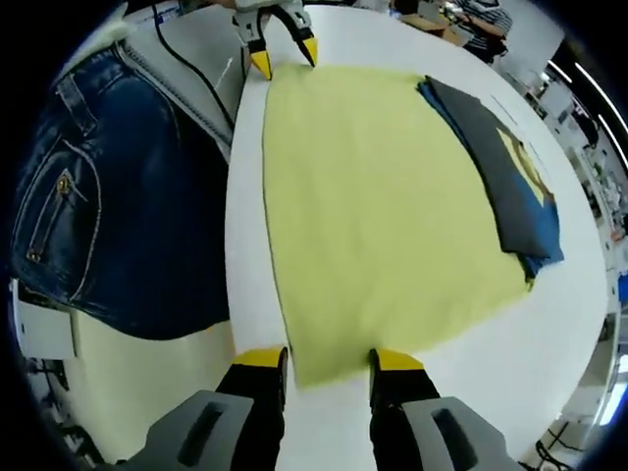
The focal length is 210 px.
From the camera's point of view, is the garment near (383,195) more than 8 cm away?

Yes.

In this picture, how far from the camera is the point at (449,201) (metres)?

I'd estimate 0.152 m.

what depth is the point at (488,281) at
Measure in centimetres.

Somewhere near 13.4 cm.

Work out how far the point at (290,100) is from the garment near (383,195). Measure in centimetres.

approx 15.1 cm

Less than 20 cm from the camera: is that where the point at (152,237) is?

Yes.

